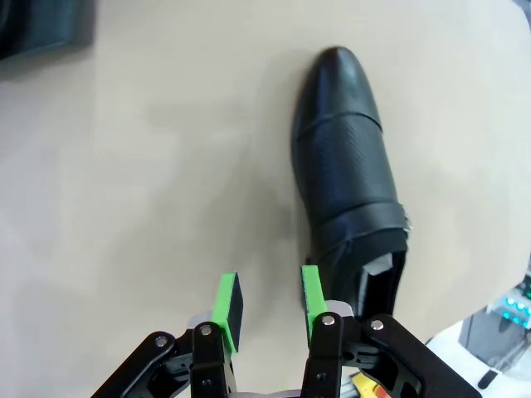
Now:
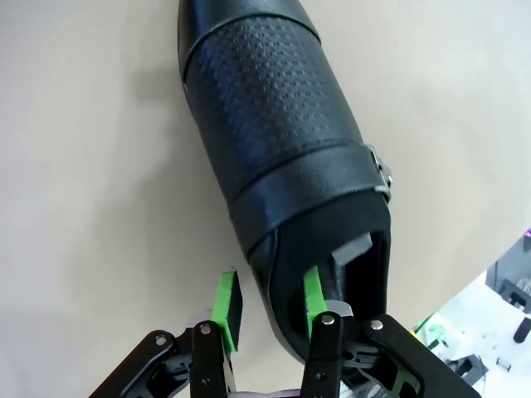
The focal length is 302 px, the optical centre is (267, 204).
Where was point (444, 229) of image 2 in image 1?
[434, 277]
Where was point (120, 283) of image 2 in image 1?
[205, 266]
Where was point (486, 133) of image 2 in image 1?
[478, 210]
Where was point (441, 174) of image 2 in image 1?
[439, 235]
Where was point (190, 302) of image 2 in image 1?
[251, 292]
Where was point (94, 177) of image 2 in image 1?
[214, 182]
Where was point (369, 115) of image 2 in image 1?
[399, 184]
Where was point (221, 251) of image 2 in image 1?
[285, 257]
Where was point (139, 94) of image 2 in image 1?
[261, 134]
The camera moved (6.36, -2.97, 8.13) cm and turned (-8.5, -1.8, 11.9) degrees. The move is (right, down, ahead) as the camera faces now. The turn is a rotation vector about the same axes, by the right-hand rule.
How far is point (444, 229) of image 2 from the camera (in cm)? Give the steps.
In image 1: (434, 277)
Lens distortion: too large to triangulate
Depth by eye ~ 28.0 cm
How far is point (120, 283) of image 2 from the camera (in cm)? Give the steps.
In image 1: (205, 266)
Lens distortion: too large to triangulate
Depth by eye ~ 18.8 cm
